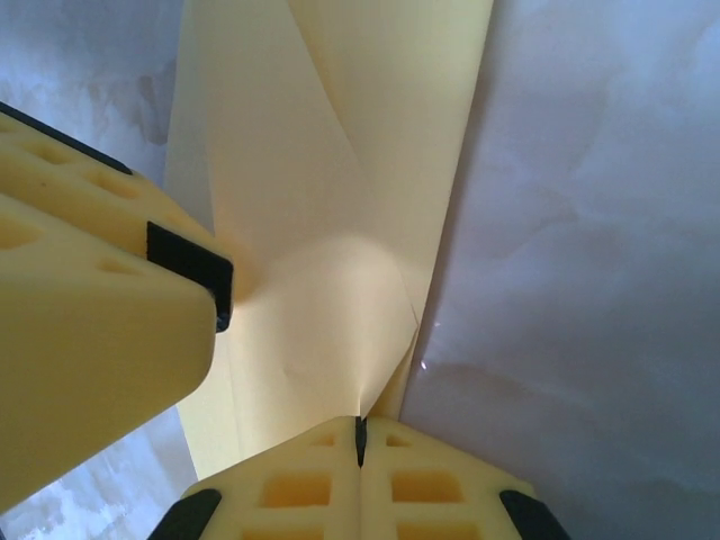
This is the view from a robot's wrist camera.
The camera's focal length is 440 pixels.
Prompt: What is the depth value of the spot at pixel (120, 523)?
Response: 17.4 centimeters.

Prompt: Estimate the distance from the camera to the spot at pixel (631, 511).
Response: 6.7 centimeters.

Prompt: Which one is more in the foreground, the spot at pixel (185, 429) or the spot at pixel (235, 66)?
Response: The spot at pixel (235, 66).

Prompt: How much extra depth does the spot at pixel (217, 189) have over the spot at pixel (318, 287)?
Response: 2.1 centimeters.

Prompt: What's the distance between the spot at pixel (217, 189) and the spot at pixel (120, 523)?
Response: 14.6 centimeters.

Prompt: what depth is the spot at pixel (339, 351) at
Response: 9.6 centimeters.

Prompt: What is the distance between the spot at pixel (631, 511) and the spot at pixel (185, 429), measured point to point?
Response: 12.2 centimeters.

